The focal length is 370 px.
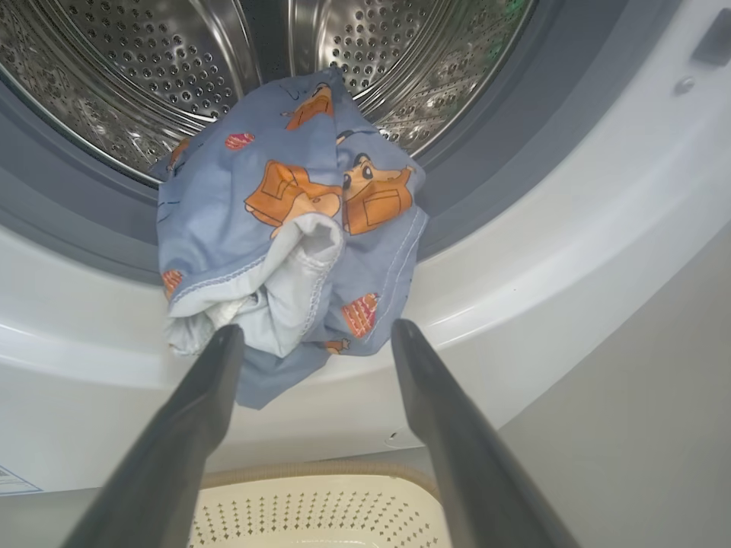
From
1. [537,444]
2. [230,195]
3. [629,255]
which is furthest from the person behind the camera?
[537,444]

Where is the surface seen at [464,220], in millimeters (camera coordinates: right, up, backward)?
(56, 31, -216)

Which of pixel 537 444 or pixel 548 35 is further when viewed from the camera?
pixel 537 444

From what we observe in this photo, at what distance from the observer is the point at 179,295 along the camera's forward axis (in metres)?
0.146

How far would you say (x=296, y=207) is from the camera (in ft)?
0.515

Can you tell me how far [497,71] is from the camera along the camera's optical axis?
8.52 inches

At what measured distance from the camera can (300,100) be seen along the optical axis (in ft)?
0.774

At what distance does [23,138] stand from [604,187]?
0.313 meters

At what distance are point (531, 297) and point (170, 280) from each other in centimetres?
23.0

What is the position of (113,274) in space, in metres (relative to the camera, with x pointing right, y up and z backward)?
(-0.136, -0.001, -0.186)

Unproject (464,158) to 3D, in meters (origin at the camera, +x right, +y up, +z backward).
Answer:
(0.058, 0.067, -0.220)

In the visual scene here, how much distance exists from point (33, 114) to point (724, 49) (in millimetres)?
345

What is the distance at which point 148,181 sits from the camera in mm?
229

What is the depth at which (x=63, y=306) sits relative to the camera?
190mm

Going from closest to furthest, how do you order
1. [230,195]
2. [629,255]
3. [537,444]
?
[230,195] → [629,255] → [537,444]

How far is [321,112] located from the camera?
210mm

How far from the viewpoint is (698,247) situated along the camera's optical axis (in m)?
0.262

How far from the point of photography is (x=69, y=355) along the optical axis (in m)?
0.209

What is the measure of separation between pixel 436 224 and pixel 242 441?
26.1 centimetres

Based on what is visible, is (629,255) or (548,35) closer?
(548,35)

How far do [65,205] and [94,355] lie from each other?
10.7cm

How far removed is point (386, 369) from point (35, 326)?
0.234m
